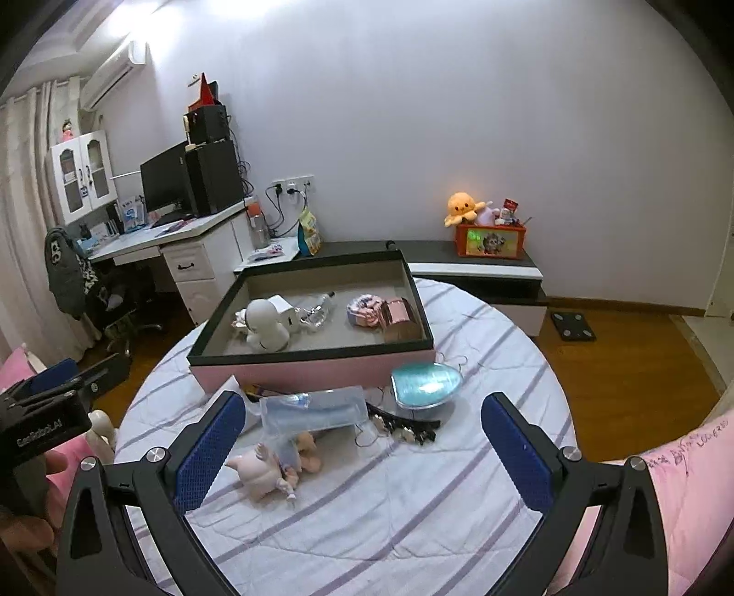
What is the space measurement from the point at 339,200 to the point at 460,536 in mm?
1495

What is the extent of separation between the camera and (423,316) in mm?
308

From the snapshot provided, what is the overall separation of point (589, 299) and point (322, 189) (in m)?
1.794

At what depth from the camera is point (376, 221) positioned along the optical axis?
148.2 centimetres

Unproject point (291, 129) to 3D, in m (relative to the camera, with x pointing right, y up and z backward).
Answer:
(-0.392, 0.896, -1.271)

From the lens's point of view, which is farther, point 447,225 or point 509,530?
point 447,225

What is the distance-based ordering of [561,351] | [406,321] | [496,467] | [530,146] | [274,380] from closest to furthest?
1. [496,467]
2. [274,380]
3. [406,321]
4. [530,146]
5. [561,351]

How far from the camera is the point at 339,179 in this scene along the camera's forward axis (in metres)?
1.393

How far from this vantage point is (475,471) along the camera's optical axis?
199 mm

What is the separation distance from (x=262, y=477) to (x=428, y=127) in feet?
4.736

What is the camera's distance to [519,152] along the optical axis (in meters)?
1.140

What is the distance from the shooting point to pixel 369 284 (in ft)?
1.584

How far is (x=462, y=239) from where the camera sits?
124.2cm

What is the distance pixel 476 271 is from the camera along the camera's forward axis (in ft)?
3.766

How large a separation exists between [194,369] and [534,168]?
1.575 metres

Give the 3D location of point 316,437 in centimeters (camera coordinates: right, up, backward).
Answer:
(-4.8, -13.5, -24.9)

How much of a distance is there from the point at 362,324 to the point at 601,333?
167.6 centimetres

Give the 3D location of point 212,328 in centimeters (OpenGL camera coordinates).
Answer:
(-21.1, -4.0, -34.5)

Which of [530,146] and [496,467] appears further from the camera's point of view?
[530,146]

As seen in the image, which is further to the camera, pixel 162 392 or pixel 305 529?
pixel 162 392

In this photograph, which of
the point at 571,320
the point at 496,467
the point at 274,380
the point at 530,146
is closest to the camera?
the point at 496,467

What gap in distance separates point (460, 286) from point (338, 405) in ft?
3.503

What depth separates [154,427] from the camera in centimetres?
24.8
